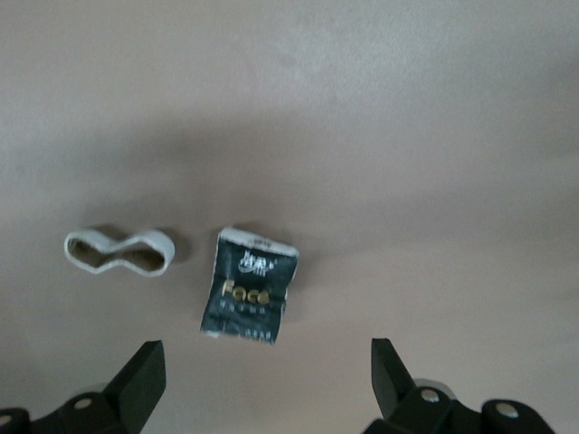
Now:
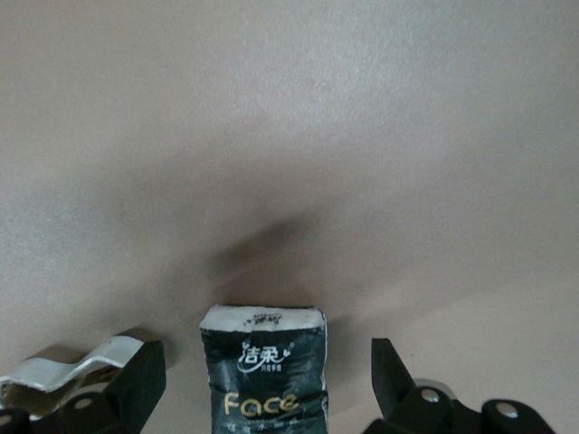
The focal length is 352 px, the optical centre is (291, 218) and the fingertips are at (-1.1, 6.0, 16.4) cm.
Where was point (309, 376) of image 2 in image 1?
[280, 285]
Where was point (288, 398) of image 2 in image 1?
[264, 294]
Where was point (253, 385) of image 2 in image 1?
[245, 281]
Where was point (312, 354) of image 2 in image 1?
[286, 272]
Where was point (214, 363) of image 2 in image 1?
[222, 261]
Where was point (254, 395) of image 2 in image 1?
[244, 286]
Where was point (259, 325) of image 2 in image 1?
[257, 245]
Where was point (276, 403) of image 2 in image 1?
[255, 296]
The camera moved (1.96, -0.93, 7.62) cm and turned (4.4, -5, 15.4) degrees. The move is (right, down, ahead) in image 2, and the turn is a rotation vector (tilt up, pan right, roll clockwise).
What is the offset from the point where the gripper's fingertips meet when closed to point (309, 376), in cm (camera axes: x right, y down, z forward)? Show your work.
Same point in image 1: (280, 285)
Lens distortion: small
Without the rotation = (280, 285) rotated by (-4.4, 5, -15.4) degrees = (333, 310)
Shift in y = 310 − 376 = -66 px
Pixels from centre = 310 − 218 = 92 px
Depth = (focal length × move down − pixels from centre × move ahead) ÷ shift = (352 × (-0.93) − 92 × 7.62) ÷ (-66) = (-327.36 − 701.04) ÷ (-66) = -1028.4 ÷ (-66) = 15.6 cm
Right of the camera = (x − centre x) × depth ÷ focal length = (309 − 291) × 15.6 ÷ 352 = 0.8 cm
Down from the camera = (y − centre y) × depth ÷ focal length = (376 − 218) × 15.6 ÷ 352 = 7.0 cm
From the fingertips = (right, down, depth) − fingertips = (0.8, 7.0, 15.6) − (-1.1, 6.0, 16.4) = (1.9, 1.0, -0.8) cm
If I closed now, would that point be between the fingertips? maybe
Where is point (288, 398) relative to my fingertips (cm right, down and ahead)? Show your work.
Same point in image 1: (264, 294)
Lens distortion: small
Without the rotation = (264, 294) rotated by (-4.4, 5, -15.4) degrees = (319, 323)
Shift in y = 323 − 398 = -75 px
Pixels from centre = 323 − 218 = 105 px
Depth = (focal length × move down − pixels from centre × move ahead) ÷ shift = (352 × (-0.93) − 105 × 7.62) ÷ (-75) = (-327.36 − 800.1) ÷ (-75) = -1127.46 ÷ (-75) = 15.0 cm
Right of the camera = (x − centre x) × depth ÷ focal length = (288 − 291) × 15.0 ÷ 352 = -0.1 cm
Down from the camera = (y − centre y) × depth ÷ focal length = (398 − 218) × 15.0 ÷ 352 = 7.7 cm
From the fingertips = (right, down, depth) − fingertips = (-0.1, 7.7, 15.0) − (-1.1, 6.0, 16.4) = (1.0, 1.7, -1.4) cm
If I closed now, would that point be between the fingertips? maybe
